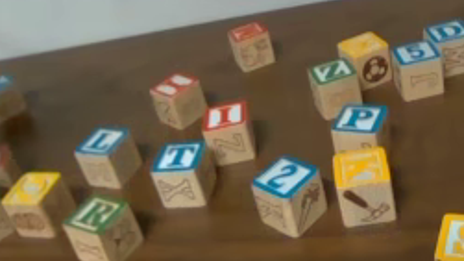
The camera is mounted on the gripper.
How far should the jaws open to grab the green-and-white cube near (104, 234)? 1.7 in.
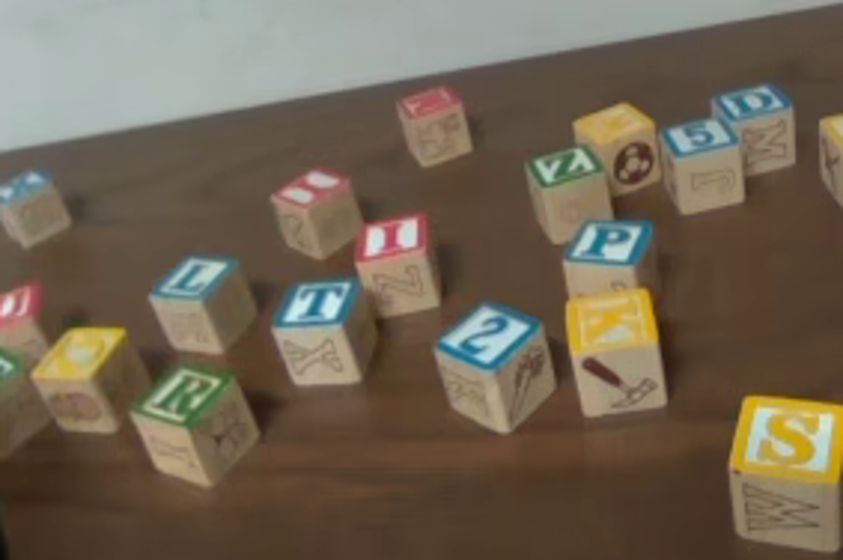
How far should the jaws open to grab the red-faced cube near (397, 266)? 1.2 in.
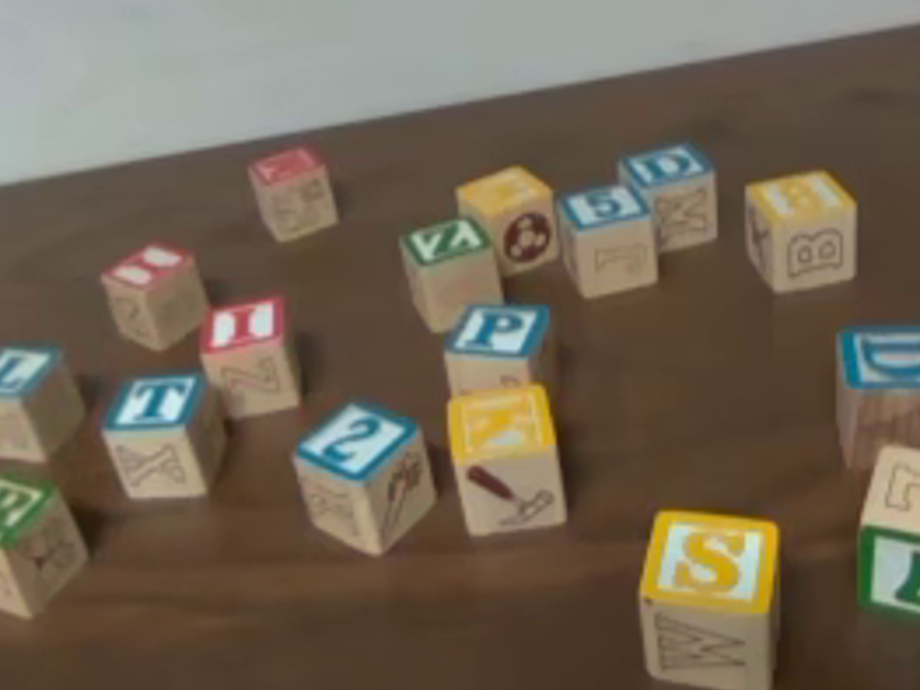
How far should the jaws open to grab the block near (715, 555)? 1.2 in.
